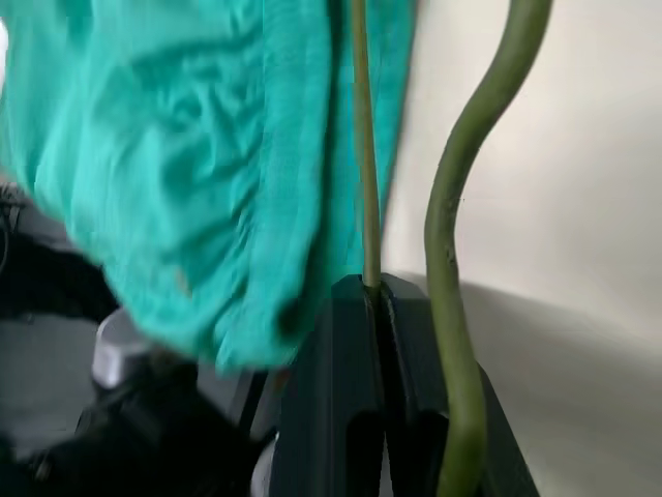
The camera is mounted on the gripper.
> Which of these is closer to the viewer: pixel x=528, y=267 or pixel x=126, y=411?
pixel x=528, y=267
> From where this photo was taken, how far away is pixel x=46, y=294?
32.5 in
> At what distance from the camera does pixel x=341, y=324 appear?
2.7 in
> When you look at this photo, can you tell me which of the two, pixel x=577, y=168 or pixel x=121, y=370, is positioned farther away from the camera that took it?
pixel x=121, y=370
> What's the depth to pixel x=494, y=287?
4.2 in
